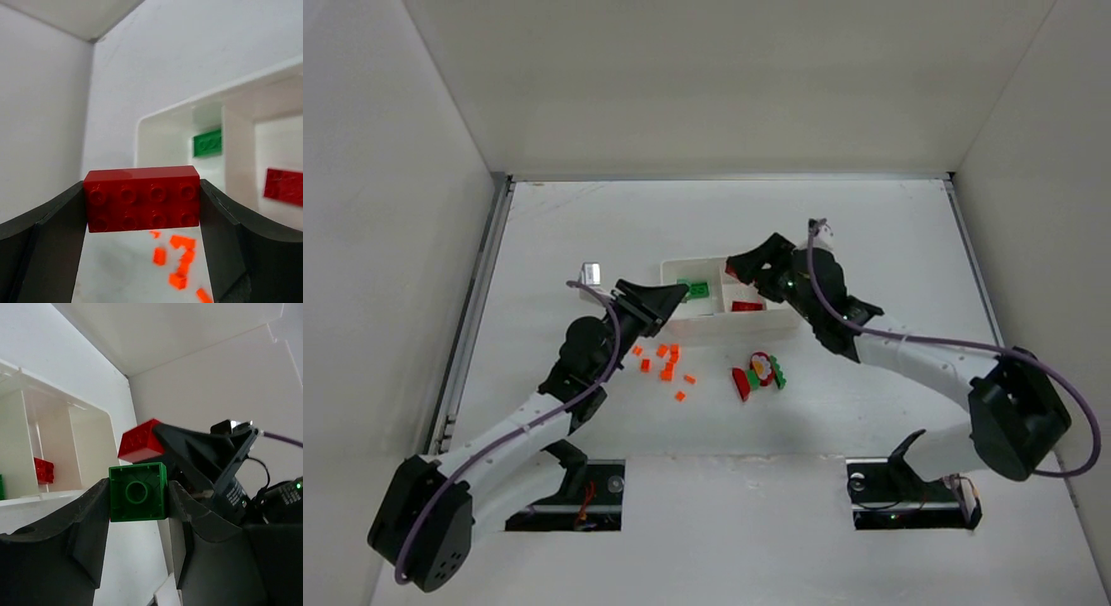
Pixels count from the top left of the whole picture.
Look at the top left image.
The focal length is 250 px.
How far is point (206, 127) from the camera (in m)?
0.335
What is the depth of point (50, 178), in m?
0.717
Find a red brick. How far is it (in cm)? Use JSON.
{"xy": [142, 197], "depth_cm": 13.2}
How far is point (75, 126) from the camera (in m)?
0.770
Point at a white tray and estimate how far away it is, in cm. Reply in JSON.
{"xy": [238, 157], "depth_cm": 26.3}
